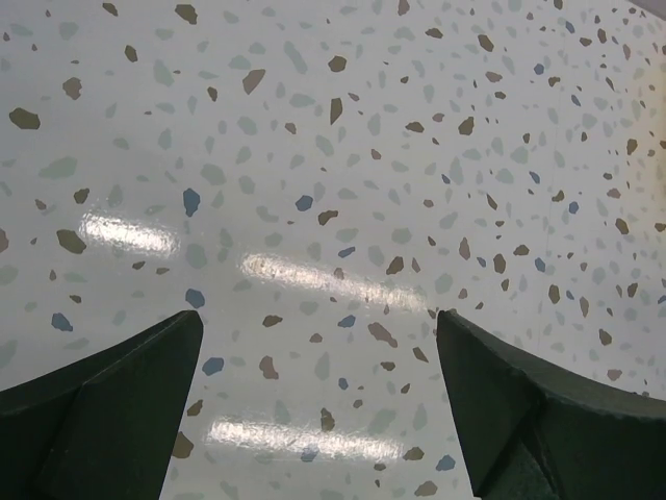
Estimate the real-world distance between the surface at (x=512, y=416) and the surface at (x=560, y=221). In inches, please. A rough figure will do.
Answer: 15
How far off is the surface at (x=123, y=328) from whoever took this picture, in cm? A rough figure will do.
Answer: 28
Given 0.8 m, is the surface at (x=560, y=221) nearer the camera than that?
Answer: Yep
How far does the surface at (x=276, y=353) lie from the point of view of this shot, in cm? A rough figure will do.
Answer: 31
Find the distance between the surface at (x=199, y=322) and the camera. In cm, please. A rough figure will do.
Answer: 15
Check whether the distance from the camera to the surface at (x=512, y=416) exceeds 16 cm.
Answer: Nope
